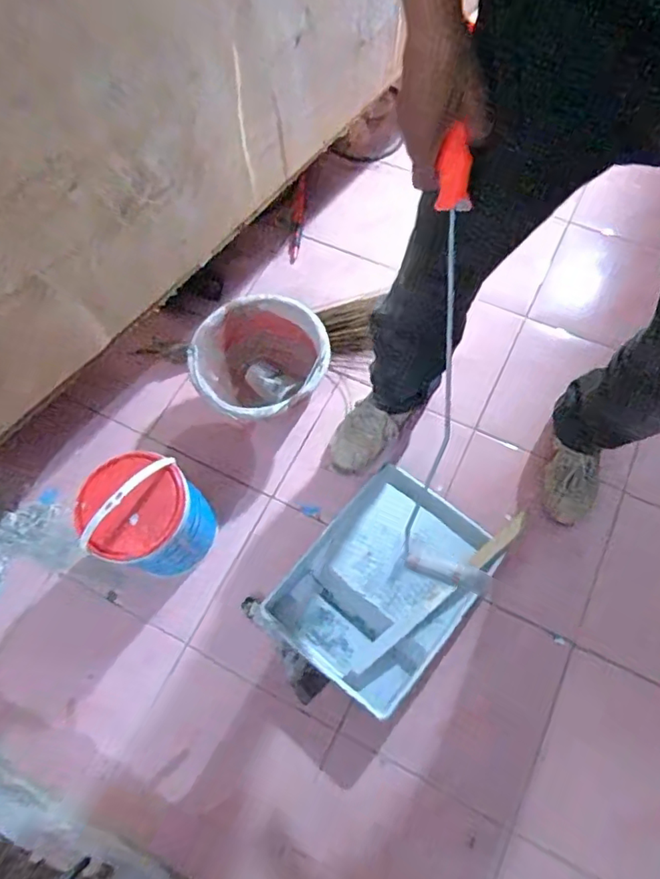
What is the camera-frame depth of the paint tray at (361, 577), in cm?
94.1
